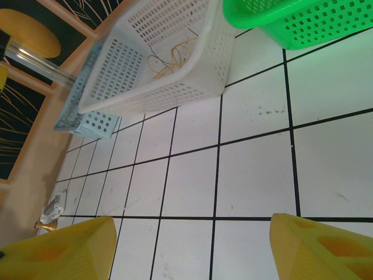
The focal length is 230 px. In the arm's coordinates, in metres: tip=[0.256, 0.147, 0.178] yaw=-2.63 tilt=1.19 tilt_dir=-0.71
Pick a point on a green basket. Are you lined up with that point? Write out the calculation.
Green basket: at (291, 26)
Where the gripper would land, going straight down: (318, 263)
Error right in the picture ≈ 0.061 m (as if seen from straight overhead; perspective puts the point's pixel left of the landing spot)
Error up in the picture ≈ 0.216 m
Picture right, in the arm's axes = (cos(yaw), sin(yaw)) = (cos(-2.63), sin(-2.63)) = (-0.872, -0.490)
Picture up, in the arm's axes = (-sin(yaw), cos(yaw)) = (0.490, -0.872)
Move = error right × picture right + error up × picture up = 0.061 × (-0.872, -0.490) + 0.216 × (0.490, -0.872) = (0.053, -0.218) m
Target = tip + move = (0.256, 0.147) + (0.053, -0.218) = (0.309, -0.071) m
Distance to move = √(0.053² + (-0.218)²) = 0.224 m
Lined up (within 0.02 m)? 0.224 ≥ 0.02, so no
